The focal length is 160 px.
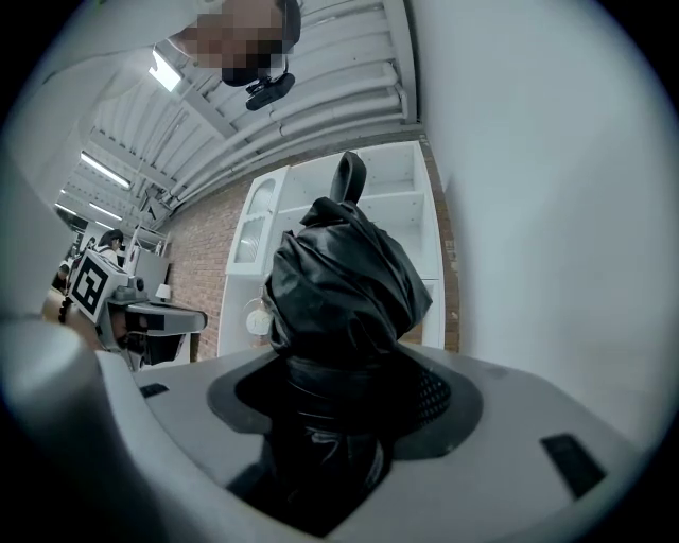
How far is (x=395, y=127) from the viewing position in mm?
1137

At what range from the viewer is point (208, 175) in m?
1.58

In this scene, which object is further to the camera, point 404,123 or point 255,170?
point 255,170

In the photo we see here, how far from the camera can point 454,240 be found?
77.0 centimetres

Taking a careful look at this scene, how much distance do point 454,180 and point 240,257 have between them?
1216 millimetres

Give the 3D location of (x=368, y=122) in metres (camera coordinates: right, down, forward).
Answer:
(0.223, -1.188, 1.055)

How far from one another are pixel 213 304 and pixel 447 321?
1829mm

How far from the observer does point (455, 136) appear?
53.8 cm

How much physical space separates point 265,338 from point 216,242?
123.6 cm

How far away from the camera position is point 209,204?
6.045 ft

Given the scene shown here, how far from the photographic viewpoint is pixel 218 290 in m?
1.29

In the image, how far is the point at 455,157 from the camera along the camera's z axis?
60.4cm

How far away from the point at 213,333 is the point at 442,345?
1717 mm

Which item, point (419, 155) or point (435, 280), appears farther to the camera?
point (419, 155)

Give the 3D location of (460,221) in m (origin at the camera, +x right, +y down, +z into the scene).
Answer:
(0.583, -0.221, 0.666)

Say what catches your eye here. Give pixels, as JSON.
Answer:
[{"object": "crumpled black canopy", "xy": [345, 281]}]

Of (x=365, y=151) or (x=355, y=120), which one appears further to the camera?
(x=355, y=120)

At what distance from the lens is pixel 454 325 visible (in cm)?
68.1
